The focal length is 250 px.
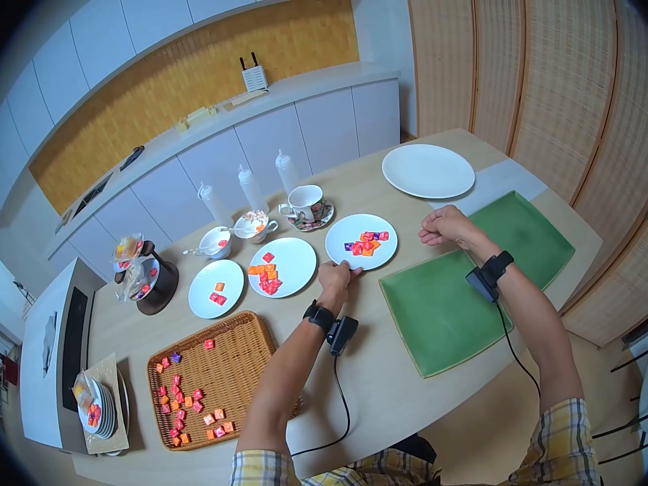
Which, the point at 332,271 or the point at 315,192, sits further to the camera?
the point at 315,192

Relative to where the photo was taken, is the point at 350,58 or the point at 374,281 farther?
the point at 350,58

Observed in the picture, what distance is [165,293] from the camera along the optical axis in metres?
0.63

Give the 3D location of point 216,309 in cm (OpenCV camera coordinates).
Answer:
(-26.9, 16.4, 56.7)

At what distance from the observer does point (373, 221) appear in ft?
2.08

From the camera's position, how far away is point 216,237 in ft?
2.29

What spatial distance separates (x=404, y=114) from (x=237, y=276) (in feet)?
6.72

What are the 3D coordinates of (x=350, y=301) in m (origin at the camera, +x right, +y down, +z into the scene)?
(0.057, 0.127, 0.529)

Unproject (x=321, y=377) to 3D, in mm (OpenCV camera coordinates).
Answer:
(-7, 259, 434)

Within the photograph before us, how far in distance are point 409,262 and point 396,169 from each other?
13.76 inches

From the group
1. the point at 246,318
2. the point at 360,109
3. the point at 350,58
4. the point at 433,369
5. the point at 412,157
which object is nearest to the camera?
the point at 433,369

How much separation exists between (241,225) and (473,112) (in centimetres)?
167.4

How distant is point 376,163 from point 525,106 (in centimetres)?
98.1

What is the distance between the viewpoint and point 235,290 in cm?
58.8

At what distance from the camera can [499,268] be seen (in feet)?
1.04

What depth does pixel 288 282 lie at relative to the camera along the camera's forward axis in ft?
1.89

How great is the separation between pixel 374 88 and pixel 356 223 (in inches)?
63.56

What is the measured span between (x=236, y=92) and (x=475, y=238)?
92.14 inches

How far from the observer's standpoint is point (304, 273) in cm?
58.0

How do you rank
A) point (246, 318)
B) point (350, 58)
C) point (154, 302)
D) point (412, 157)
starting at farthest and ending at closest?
point (350, 58)
point (412, 157)
point (154, 302)
point (246, 318)

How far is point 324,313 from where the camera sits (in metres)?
0.41

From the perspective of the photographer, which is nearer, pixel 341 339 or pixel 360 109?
pixel 341 339

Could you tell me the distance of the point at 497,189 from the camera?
612mm
